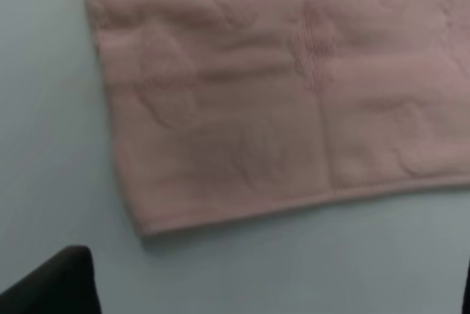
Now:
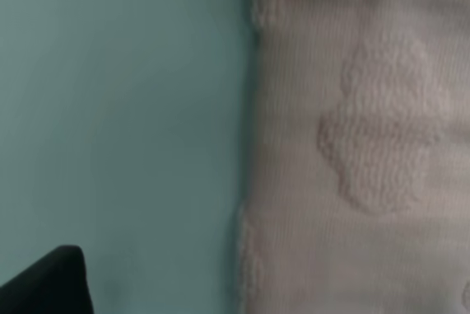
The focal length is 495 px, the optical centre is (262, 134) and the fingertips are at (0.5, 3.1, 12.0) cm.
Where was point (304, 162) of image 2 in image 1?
[133, 108]
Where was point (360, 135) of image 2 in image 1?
[156, 88]
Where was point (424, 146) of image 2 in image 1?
[188, 88]
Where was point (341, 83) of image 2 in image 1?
[138, 63]
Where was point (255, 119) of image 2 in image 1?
[105, 92]
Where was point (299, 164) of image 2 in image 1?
[130, 109]
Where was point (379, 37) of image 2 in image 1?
[151, 39]
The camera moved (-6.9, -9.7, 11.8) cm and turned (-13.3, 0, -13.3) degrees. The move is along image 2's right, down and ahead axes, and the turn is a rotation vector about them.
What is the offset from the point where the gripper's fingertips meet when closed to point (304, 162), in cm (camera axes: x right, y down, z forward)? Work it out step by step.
Match in image 1: (133, 108)
Lens distortion: small
Without the rotation = (133, 108) rotated by (13.3, 0, 13.3) degrees = (151, -41)
Disparity in y = -41 - 162 = -203 px
Pixels from centre = -41 - 134 = -175 px
Depth = (focal length * move down - pixels from centre * move ahead) / disparity = (495 * (-9.7) - (-175) * 11.8) / (-203) = (-4801.5 - (-2065)) / (-203) = -2736.5 / (-203) = 13.5 cm
Right of the camera = (x - centre x) * depth / focal length = (304 - 262) * 13.5 / 495 = 1.1 cm
Down from the camera = (y - centre y) * depth / focal length = (162 - 134) * 13.5 / 495 = 0.8 cm
Offset = (right, down, depth) - fingertips = (1.1, 0.8, 13.5) - (0.5, 3.1, 12.0) = (0.6, -2.3, 1.5) cm
Between the fingers? no
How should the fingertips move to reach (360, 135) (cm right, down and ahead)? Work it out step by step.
Match in image 1: (156, 88)
Lens distortion: small
Without the rotation = (156, 88) rotated by (13.3, 0, 13.3) degrees = (178, -57)
Disparity in y = -57 - 135 = -192 px
Pixels from centre = -57 - 134 = -191 px
Depth = (focal length * move down - pixels from centre * move ahead) / disparity = (495 * (-9.7) - (-191) * 11.8) / (-192) = (-4801.5 - (-2253.8)) / (-192) = -2547.7 / (-192) = 13.3 cm
Right of the camera = (x - centre x) * depth / focal length = (360 - 262) * 13.3 / 495 = 2.6 cm
Down from the camera = (y - centre y) * depth / focal length = (135 - 134) * 13.3 / 495 = 0.0 cm
Offset = (right, down, depth) - fingertips = (2.6, 0.0, 13.3) - (0.5, 3.1, 12.0) = (2.1, -3.1, 1.3) cm
Between the fingers? no
